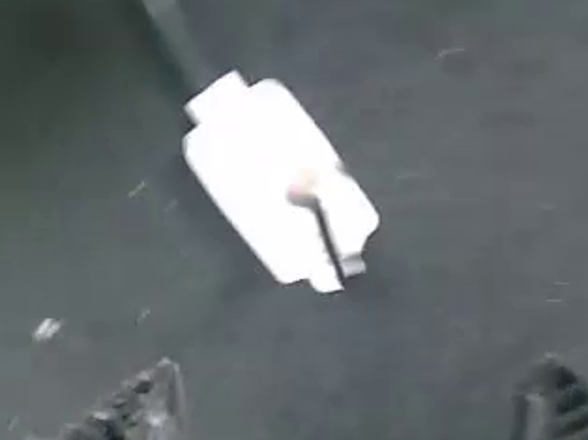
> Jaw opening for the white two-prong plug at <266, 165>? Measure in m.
Roughly 0.036 m.
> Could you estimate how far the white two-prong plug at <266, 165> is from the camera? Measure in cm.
Roughly 24.3 cm.
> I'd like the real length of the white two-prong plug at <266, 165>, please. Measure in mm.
Roughly 71 mm.
